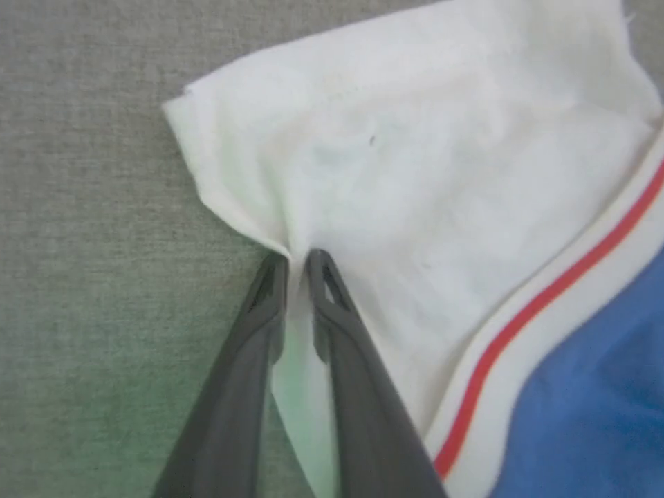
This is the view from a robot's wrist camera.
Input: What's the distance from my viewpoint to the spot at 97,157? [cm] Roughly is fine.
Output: 8 cm.
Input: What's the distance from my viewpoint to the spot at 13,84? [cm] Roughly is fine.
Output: 7 cm.
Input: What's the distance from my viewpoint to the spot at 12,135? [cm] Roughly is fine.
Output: 7 cm.
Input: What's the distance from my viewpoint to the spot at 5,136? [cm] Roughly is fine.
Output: 7 cm.
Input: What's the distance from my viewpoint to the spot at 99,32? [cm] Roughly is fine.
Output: 8 cm.
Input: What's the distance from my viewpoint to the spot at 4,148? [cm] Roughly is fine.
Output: 7 cm.
